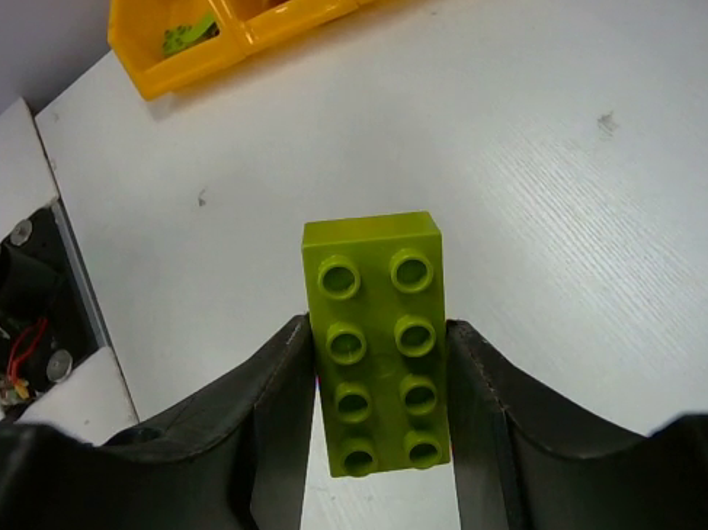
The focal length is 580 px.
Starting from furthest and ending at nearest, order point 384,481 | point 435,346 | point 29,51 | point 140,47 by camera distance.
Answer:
1. point 29,51
2. point 140,47
3. point 384,481
4. point 435,346

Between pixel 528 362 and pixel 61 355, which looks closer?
pixel 528 362

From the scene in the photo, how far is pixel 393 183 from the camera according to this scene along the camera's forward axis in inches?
18.20

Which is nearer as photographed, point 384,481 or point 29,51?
point 384,481

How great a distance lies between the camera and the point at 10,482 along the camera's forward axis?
0.036 m

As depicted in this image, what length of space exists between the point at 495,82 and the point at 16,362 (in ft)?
1.585

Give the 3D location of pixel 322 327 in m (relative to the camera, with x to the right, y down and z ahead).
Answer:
(-0.007, 0.014, 0.133)

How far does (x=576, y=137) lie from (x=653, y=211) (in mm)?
79

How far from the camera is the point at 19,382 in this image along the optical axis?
53.1 cm

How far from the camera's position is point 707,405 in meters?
0.325

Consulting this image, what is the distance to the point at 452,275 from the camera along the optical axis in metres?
0.416

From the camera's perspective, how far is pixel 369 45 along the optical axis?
52.1 centimetres

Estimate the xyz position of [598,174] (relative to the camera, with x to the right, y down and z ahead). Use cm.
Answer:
(17.3, -6.4, 39.5)

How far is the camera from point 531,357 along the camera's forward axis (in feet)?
1.228

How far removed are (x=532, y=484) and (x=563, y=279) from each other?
343 millimetres

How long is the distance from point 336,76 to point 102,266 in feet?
0.954

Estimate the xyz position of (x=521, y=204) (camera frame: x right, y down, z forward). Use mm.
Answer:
(122, -45, 412)

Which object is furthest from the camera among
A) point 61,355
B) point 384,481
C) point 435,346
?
point 61,355

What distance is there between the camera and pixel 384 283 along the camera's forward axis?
130 millimetres

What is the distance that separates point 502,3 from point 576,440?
48.6 cm

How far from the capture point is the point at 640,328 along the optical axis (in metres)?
0.353

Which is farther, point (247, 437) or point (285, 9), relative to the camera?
point (285, 9)
